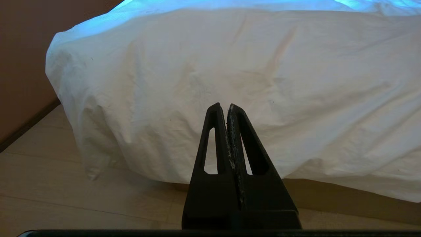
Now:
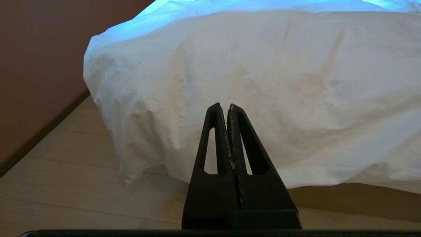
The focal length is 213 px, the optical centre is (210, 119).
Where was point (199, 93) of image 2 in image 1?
[147, 89]
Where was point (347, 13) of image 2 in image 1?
[306, 12]
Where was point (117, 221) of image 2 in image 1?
[89, 214]
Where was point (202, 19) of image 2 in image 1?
[158, 17]
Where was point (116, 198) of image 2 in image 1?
[90, 193]
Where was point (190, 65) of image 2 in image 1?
[140, 61]
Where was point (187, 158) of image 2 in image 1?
[139, 152]
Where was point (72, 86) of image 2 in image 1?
hidden
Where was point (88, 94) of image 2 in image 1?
hidden
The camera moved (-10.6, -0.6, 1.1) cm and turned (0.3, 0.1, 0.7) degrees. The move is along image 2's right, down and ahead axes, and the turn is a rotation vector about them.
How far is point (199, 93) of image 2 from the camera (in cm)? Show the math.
Match in image 1: (147, 89)
Lens distortion: small
With the camera's turn undone = (147, 89) rotated by (-0.3, -0.1, -0.7) degrees = (146, 91)
Parallax in x = 146 − 199 = -53 px
Pixels from centre = 146 − 210 = -64 px
Depth = (focal length × move right − pixels from centre × move ahead) / parallax = (213 × (-10.6) − (-64) × 1.1) / (-53) = (-2257.8 − (-70.4)) / (-53) = -2187.4 / (-53) = 41.3 cm
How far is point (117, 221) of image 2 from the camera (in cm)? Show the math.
Match in image 1: (89, 214)
Lens distortion: small
With the camera's turn undone = (89, 214) rotated by (-0.3, -0.1, -0.7) degrees = (89, 217)
Parallax in x = 89 − 117 = -28 px
Pixels from centre = 89 − 210 = -121 px
Depth = (focal length × move right − pixels from centre × move ahead) / parallax = (213 × (-10.6) − (-121) × 1.1) / (-28) = (-2257.8 − (-133.1)) / (-28) = -2124.7 / (-28) = 75.9 cm
